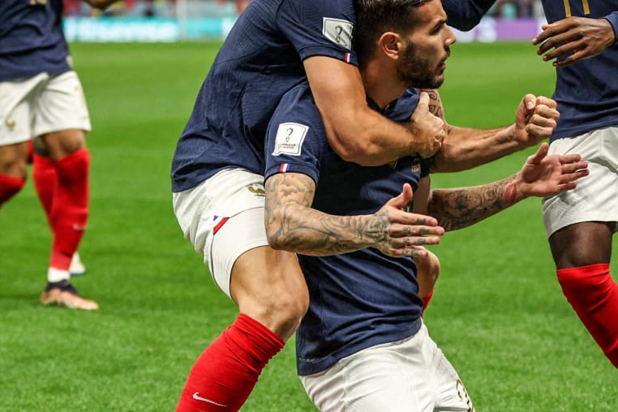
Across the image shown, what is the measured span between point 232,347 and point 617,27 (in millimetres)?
1486

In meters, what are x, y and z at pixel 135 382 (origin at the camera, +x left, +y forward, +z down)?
(0.75, 5.51, 0.76)

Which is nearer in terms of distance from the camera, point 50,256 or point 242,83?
point 242,83

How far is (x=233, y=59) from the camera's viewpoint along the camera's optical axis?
3.98 m

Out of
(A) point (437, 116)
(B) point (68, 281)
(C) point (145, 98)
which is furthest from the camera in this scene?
(C) point (145, 98)

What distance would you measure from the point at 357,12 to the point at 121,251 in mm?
5157

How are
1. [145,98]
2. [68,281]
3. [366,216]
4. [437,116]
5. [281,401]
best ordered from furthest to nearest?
1. [145,98]
2. [68,281]
3. [281,401]
4. [437,116]
5. [366,216]

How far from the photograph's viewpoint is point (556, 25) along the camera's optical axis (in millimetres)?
3629

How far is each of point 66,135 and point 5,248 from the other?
176 cm

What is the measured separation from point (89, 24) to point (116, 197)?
84.8ft

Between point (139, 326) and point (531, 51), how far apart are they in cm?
2219

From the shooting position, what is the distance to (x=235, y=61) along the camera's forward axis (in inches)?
156

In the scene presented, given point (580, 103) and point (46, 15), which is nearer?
point (580, 103)

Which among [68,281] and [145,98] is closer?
[68,281]

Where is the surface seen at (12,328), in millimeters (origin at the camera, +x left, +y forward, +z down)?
(1506, 6517, 623)

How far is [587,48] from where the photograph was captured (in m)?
3.64

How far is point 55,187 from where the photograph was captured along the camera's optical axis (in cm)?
746

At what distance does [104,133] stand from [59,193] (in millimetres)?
7794

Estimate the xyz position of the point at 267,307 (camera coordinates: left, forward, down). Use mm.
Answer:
(120, 3722, 297)

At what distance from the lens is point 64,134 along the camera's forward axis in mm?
7306

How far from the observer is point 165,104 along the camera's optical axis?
59.4 ft

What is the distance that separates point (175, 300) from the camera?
713cm

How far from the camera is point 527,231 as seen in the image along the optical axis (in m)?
9.18
